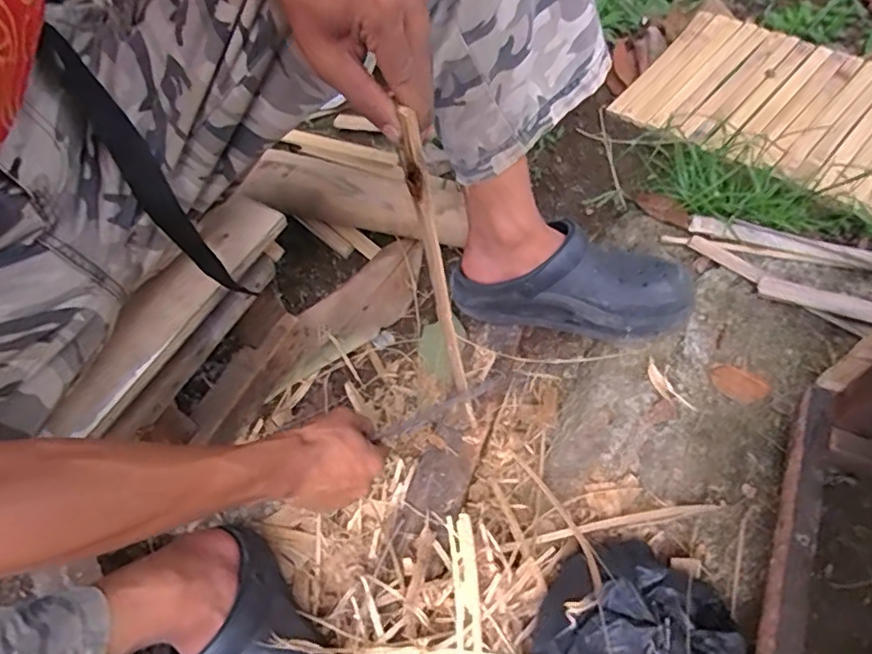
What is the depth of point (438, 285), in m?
0.493
